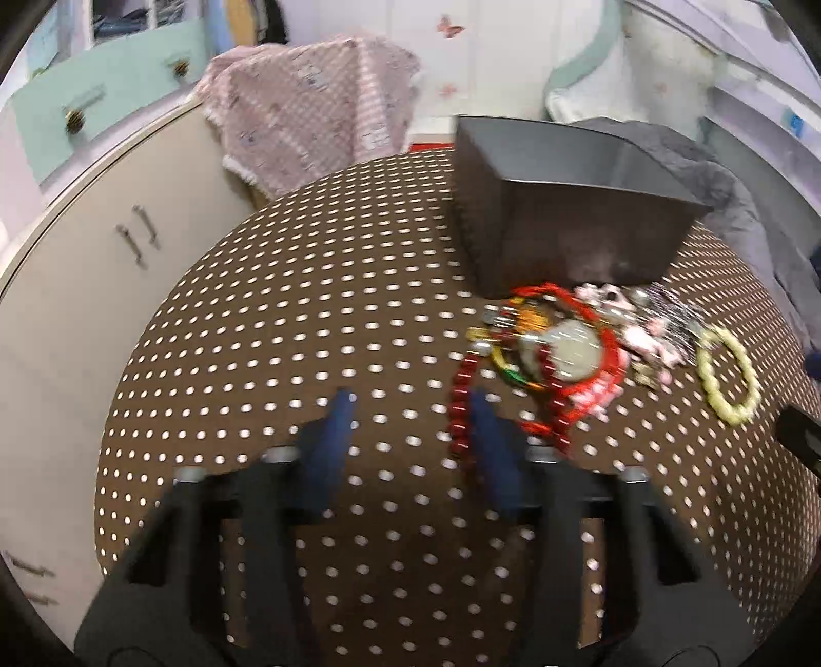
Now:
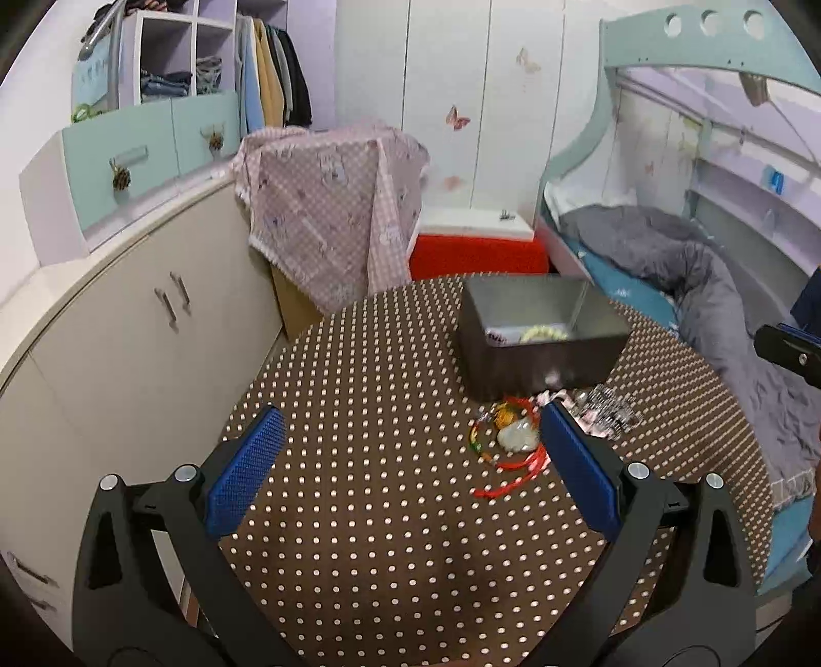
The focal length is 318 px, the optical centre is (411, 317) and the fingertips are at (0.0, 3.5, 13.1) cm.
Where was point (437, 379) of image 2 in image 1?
[422, 263]
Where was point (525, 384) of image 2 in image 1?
[556, 272]
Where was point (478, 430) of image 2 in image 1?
[491, 337]
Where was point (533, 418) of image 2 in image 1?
[586, 315]
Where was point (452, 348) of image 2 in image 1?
[444, 223]
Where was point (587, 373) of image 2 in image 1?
[643, 263]
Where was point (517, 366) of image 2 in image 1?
[549, 234]
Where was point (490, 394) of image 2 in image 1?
[503, 288]
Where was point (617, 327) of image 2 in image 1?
[682, 194]
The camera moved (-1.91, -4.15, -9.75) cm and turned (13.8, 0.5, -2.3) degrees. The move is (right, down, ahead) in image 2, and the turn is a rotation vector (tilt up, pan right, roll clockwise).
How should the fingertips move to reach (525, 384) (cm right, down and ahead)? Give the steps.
Match in image 1: (556, 272)
Lens distortion: too large to triangulate
Depth ~ 24.7 cm
Right of the camera ~ 9.4 cm
Down from the camera ~ 5.5 cm
From the fingertips = (right, down, depth) - fingertips = (9.4, 5.5, 24.7) - (0.0, 3.5, 13.1) = (9.4, 2.0, 11.6) cm
Would the fingertips close on that exact spot? no
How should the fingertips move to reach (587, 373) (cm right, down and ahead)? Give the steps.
Match in image 1: (643, 263)
Lens distortion: too large to triangulate
Depth ~ 25.0 cm
Right of the camera ~ 15.7 cm
Down from the camera ~ 5.0 cm
From the fingertips = (right, down, depth) - fingertips = (15.7, 5.0, 25.0) - (0.0, 3.5, 13.1) = (15.7, 1.5, 11.9) cm
Would the fingertips close on that exact spot? no
